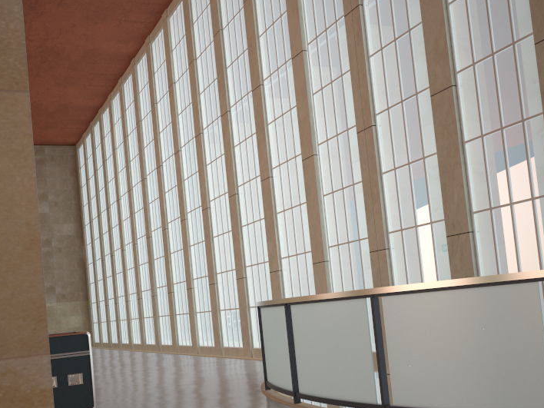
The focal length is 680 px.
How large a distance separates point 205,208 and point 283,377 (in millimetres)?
20422

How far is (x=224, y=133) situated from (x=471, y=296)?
2206cm

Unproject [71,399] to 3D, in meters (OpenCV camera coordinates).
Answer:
(-3.31, 3.23, 10.86)

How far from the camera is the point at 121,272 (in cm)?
4701

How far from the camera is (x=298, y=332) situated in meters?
10.8

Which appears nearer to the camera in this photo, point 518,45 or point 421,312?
point 421,312

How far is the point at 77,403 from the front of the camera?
35.7 feet

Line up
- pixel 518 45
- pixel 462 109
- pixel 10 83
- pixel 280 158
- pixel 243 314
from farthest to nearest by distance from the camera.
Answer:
pixel 243 314 → pixel 280 158 → pixel 462 109 → pixel 518 45 → pixel 10 83

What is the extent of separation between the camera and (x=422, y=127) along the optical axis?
1785 centimetres

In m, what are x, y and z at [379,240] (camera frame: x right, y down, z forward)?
(3.02, 1.05, 19.33)

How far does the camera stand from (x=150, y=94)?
127ft

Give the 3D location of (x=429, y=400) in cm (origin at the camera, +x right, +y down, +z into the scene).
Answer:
(196, 243, 833)

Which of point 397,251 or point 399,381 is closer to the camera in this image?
point 399,381

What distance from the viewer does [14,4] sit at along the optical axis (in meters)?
5.47

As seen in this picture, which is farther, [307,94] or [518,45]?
[307,94]

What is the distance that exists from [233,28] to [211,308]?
485 inches

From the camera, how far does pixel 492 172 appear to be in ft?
51.4

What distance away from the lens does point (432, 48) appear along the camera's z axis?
56.7 ft

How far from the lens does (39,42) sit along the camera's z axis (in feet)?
125

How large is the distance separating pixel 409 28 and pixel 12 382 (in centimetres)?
1556

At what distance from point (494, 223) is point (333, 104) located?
7.60 meters

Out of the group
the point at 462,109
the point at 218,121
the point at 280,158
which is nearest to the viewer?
the point at 462,109

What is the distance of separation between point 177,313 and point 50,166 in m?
27.8
